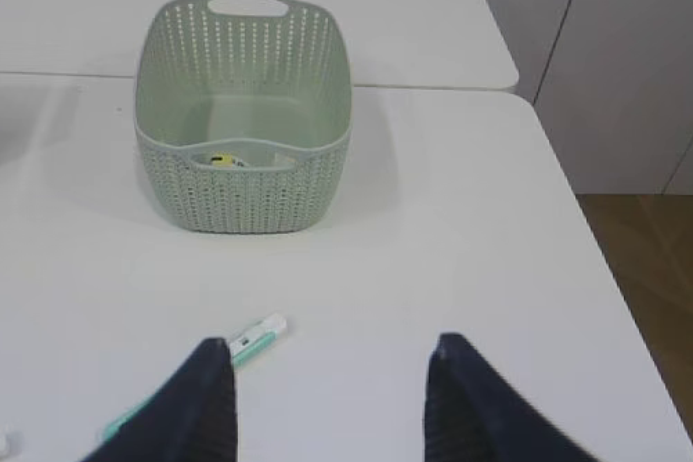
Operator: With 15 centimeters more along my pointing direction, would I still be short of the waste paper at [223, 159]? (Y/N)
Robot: Y.
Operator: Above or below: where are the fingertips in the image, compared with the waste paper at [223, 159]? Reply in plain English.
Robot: The fingertips appear below the waste paper at [223, 159] in the image.
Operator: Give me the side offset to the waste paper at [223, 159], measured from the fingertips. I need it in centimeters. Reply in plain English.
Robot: The lateral move that lines the hand up with the waste paper at [223, 159] is 6.1 centimeters to the left.
